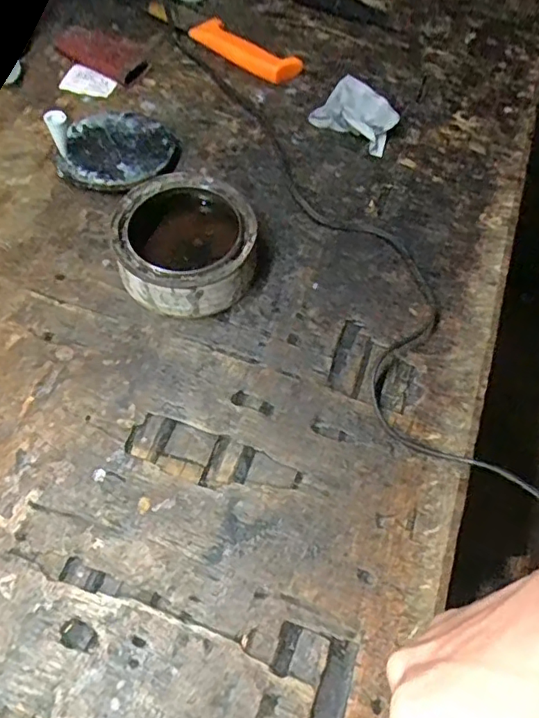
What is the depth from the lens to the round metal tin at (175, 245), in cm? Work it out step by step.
Edge pixels: (112, 245), (257, 245)
Physical size parallel to the image plane ≈ 11.0 cm
Size in pixels = 257 - 112 = 145 px
Focal length ≈ 560 px
Distance = focal length · physical size / size in pixels = 560 · 11.0 / 145 = 42.5 cm
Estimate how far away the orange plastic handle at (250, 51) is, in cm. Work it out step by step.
Edge pixels: (194, 26), (296, 77)
Physical size parallel to the image plane ≈ 11.3 cm
Size in pixels = √((296 - 194)² + (77 - 26)²) = 114 px
Distance = focal length · physical size / size in pixels = 560 · 11.3 / 114 = 55.5 cm
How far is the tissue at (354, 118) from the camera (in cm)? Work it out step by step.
Edge pixels: (309, 115), (383, 153)
Physical size parallel to the image plane ≈ 7.8 cm
Size in pixels = √((383 - 309)² + (153 - 115)²) = 83 px
Distance = focal length · physical size / size in pixels = 560 · 7.8 / 83 = 52.6 cm
